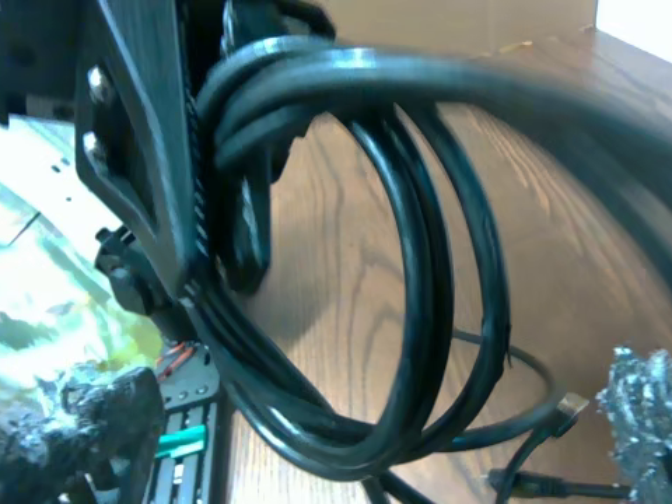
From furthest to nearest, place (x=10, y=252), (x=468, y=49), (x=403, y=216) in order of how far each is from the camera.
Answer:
1. (x=10, y=252)
2. (x=468, y=49)
3. (x=403, y=216)

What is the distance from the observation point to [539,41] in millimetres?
895

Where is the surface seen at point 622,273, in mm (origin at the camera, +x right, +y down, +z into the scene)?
(286, 22, 430)

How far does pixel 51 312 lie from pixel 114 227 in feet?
3.340

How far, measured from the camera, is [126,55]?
0.353 ft

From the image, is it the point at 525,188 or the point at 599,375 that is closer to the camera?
the point at 599,375

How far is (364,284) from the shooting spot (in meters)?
0.519

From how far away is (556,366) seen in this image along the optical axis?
0.380 metres

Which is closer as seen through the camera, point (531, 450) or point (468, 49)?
point (531, 450)

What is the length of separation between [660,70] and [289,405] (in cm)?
85.7

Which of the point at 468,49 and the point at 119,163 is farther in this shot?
the point at 468,49

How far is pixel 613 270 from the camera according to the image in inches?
17.09

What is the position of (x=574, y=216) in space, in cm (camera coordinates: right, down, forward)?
(27.8, -4.2, 50.6)

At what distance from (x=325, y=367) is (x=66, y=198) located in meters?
0.270

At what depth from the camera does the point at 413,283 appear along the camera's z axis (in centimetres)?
9.0

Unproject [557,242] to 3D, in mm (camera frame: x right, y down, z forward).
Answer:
(246, -10, 484)

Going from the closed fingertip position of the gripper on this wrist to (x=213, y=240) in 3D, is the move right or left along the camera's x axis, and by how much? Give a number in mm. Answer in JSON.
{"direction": "left", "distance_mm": 36}

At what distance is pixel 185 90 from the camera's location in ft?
0.359

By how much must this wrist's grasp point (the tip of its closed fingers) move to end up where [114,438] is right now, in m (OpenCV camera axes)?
(-0.045, -0.003, -0.016)

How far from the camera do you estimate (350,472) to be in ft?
0.370

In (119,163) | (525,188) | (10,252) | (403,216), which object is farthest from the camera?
(10,252)

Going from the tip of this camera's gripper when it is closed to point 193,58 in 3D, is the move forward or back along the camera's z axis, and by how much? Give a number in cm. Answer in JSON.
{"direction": "forward", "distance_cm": 3.3}

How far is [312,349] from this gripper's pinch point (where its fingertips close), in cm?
38.3

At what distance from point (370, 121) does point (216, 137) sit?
0.129 ft

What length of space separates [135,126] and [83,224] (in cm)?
32.3

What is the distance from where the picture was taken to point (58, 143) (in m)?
0.387

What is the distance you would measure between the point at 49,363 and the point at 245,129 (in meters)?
1.527
